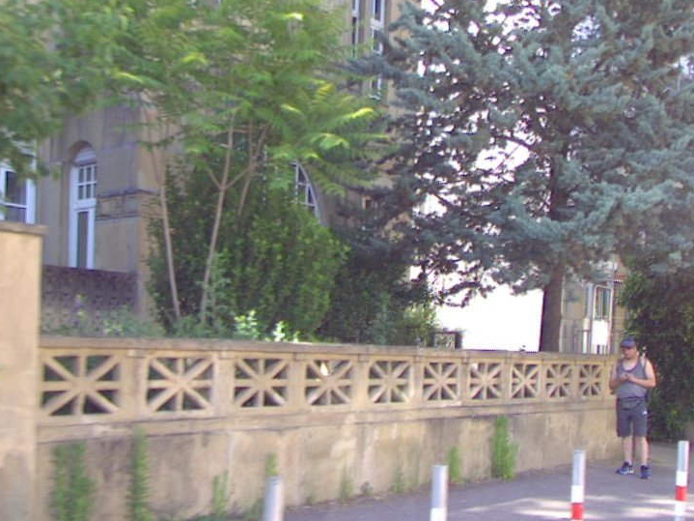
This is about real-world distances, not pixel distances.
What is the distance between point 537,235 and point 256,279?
371 centimetres

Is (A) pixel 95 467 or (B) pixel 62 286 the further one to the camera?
(B) pixel 62 286

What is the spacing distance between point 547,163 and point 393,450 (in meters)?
4.74

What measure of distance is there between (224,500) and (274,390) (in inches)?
50.1

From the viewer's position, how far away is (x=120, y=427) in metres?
6.60

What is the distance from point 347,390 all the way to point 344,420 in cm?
39

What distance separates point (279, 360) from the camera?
8.05 m

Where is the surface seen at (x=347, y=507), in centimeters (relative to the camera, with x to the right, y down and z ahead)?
(0, 204, 813)

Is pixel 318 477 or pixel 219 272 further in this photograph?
pixel 219 272

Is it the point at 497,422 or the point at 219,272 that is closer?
the point at 219,272

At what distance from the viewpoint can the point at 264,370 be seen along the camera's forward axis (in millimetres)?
7878

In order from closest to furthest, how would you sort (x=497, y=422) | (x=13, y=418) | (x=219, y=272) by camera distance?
1. (x=13, y=418)
2. (x=219, y=272)
3. (x=497, y=422)

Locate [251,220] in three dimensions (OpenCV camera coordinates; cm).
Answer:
(-98, -38, 981)

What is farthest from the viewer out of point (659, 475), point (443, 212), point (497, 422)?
point (443, 212)

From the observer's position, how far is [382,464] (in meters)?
9.10

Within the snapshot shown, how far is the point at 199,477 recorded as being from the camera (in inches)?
283

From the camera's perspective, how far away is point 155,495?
679 centimetres

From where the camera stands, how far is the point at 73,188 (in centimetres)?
1319

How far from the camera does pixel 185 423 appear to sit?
7099 mm

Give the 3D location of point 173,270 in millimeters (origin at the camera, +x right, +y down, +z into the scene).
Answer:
(-1877, 92, 10256)

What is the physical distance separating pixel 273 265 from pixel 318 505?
8.60ft

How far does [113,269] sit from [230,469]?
539cm

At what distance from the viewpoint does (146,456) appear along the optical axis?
6718 mm
